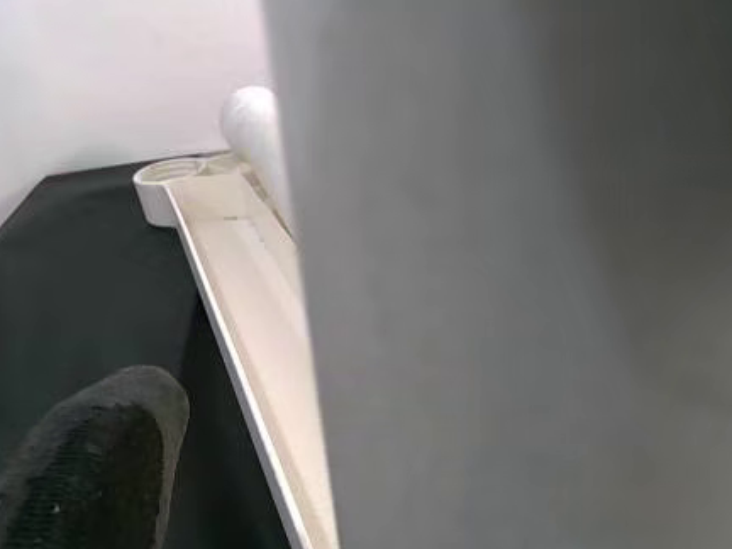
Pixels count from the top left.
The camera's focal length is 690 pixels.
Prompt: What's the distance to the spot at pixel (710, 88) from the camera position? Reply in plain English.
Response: Looking through the camera, the spot at pixel (710, 88) is about 0.111 meters away.

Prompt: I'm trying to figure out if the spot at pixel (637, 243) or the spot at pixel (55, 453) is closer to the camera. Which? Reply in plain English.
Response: Between the spot at pixel (55, 453) and the spot at pixel (637, 243), the nearer to the camera turns out to be the spot at pixel (55, 453).

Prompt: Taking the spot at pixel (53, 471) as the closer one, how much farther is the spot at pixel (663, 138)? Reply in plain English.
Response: The front-to-back separation from the spot at pixel (53, 471) back to the spot at pixel (663, 138) is 0.045 meters.

